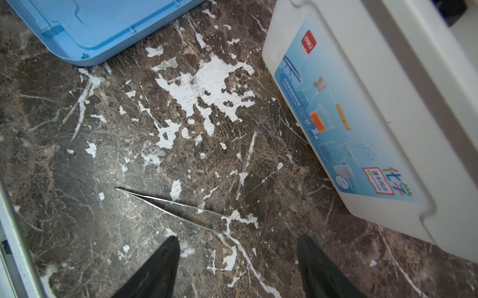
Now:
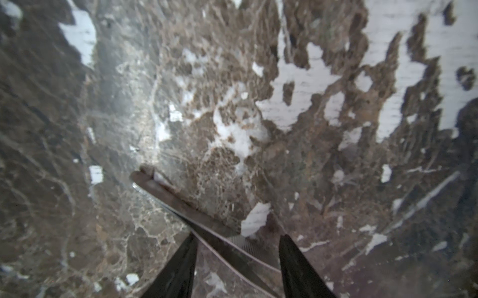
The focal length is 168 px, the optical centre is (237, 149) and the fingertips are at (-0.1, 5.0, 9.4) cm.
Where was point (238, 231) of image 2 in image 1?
[170, 199]
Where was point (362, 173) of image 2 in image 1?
[212, 150]
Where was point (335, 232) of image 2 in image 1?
[218, 180]
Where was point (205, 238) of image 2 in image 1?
[153, 203]
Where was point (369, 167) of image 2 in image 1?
[213, 146]
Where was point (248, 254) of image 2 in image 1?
[181, 204]
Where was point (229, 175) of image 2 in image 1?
[155, 174]
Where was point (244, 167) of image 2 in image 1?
[160, 168]
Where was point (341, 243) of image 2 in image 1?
[225, 185]
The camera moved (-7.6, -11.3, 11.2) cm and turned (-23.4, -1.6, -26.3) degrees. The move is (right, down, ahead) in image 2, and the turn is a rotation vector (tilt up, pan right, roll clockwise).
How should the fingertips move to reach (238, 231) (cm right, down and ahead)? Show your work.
Same point in image 1: (170, 199)
Lens distortion: small
With the camera's turn undone = (170, 199) rotated by (23.4, 1.6, 26.3) degrees = (176, 98)
Parallax in y = 98 - 231 = -133 px
Pixels from centre = 98 - 149 = -51 px
Depth = (focal length * move down - pixels from centre * move ahead) / parallax = (168 * (-11.3) - (-51) * 11.2) / (-133) = (-1898.4 - (-571.2)) / (-133) = -1327.2 / (-133) = 10.0 cm
Right of the camera ~ 0.1 cm
Down from the camera ~ 4.6 cm
Offset = (right, down, depth) - fingertips = (0.1, 4.6, 10.0) - (-0.1, 5.0, 9.4) = (0.2, -0.4, 0.6) cm
Would the fingertips close on that exact spot? maybe
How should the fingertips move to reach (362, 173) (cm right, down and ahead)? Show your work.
Same point in image 1: (212, 150)
Lens distortion: small
With the camera's turn undone = (212, 150) rotated by (23.4, 1.6, 26.3) degrees = (233, 68)
Parallax in x = 233 - 362 = -129 px
Pixels from centre = 233 - 237 = -4 px
Depth = (focal length * move right - pixels from centre * move ahead) / parallax = (168 * (-7.6) - (-4) * 11.2) / (-129) = (-1276.8 - (-44.8)) / (-129) = -1232 / (-129) = 9.6 cm
Right of the camera = (x - centre x) * depth / focal length = (362 - 237) * 9.6 / 168 = 7.1 cm
Down from the camera = (y - centre y) * depth / focal length = (173 - 149) * 9.6 / 168 = 1.4 cm
Offset = (right, down, depth) - fingertips = (7.1, 1.4, 9.6) - (-0.1, 5.0, 9.4) = (7.2, -3.6, 0.2) cm
Would the fingertips close on that exact spot? no
